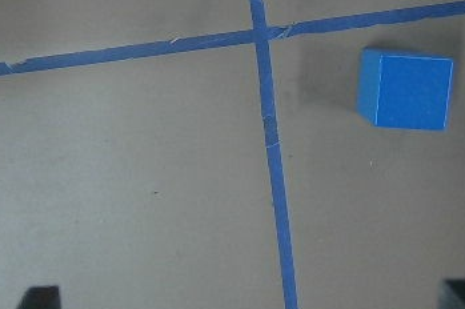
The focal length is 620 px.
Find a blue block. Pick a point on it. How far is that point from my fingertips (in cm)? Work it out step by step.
Where the fingertips would meet: at (245, 296), depth ≈ 16.0 cm
Blue block: at (405, 87), depth ≈ 40.6 cm
Ahead = object depth - fingertip depth = 40.6 - 16.0 = 24.6 cm
Right of the fingertips ≈ 12.3 cm
Down from the fingertips ≈ -4.9 cm
Total distance = sqrt(ahead^2 + right^2 + down^2) = sqrt(24.6^2 + 12.3^2 + (-4.9)^2) = 27.9 cm
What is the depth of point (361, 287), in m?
0.476
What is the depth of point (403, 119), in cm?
40.9
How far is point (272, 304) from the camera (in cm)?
47.8
